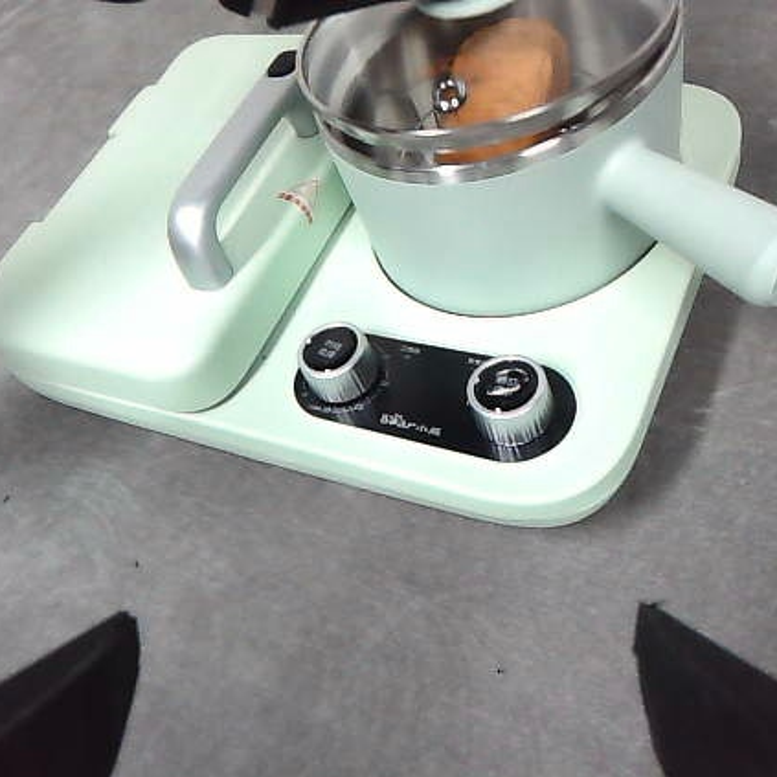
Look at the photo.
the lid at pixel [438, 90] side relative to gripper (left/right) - right
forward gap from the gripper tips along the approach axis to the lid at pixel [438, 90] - 27.9cm
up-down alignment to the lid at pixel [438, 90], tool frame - up: 8.2cm
